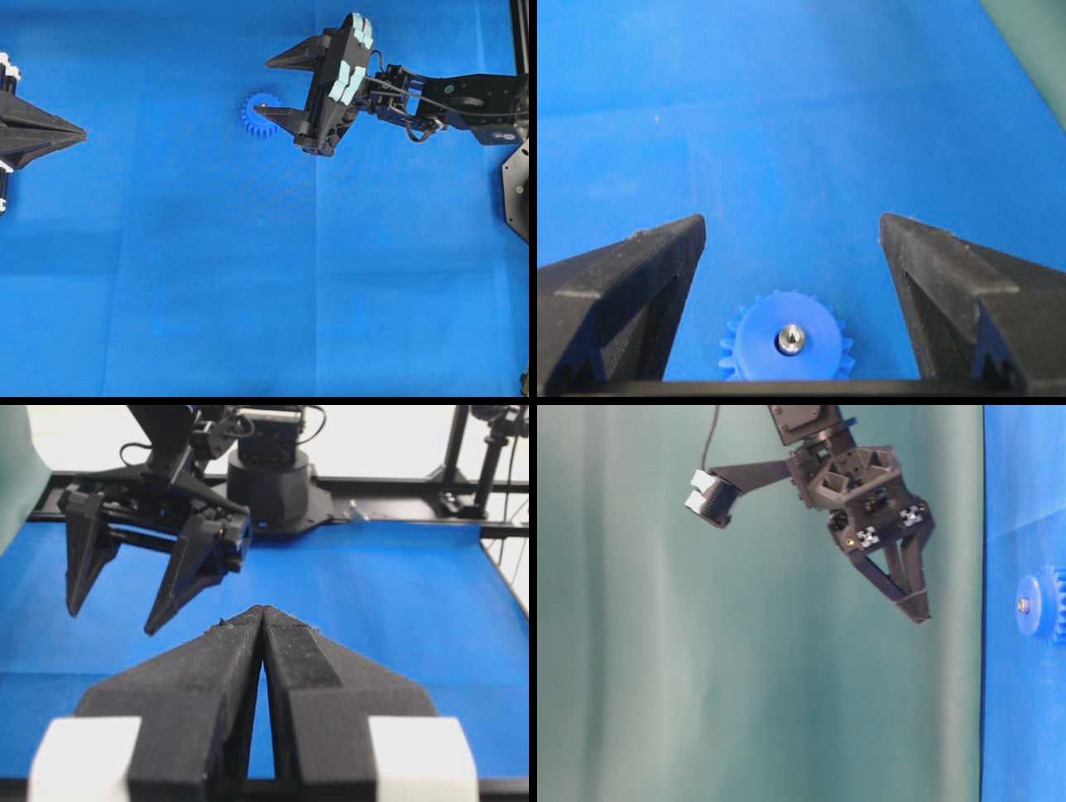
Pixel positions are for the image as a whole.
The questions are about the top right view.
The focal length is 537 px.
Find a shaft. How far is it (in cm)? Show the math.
Position in the image: (791, 339)
Edge pixels: (791, 324), (791, 355)
Size in pixels = 355 − 324 = 31 px
Actual size ≈ 1.4 cm
Depth = focal length × actual size / size in pixels = 537 × 1.4 / 31 = 24.3 cm
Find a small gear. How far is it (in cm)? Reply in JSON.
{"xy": [754, 339], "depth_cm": 23.9}
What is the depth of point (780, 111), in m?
0.377
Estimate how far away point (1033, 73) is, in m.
0.411
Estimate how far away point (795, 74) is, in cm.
40.0
